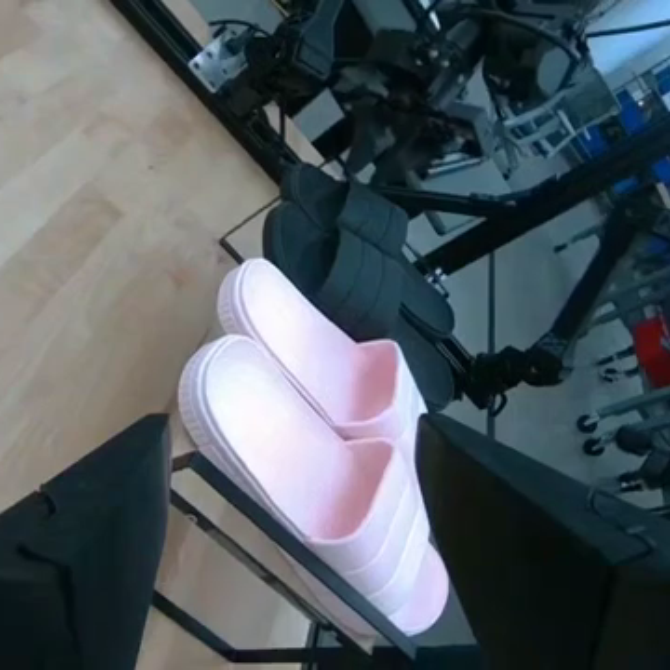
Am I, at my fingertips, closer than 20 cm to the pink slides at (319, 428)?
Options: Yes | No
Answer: No
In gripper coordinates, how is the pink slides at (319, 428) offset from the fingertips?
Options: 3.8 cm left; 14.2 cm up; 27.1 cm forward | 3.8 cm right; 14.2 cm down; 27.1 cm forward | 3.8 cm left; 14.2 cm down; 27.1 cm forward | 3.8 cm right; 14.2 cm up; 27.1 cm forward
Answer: 3.8 cm right; 14.2 cm down; 27.1 cm forward
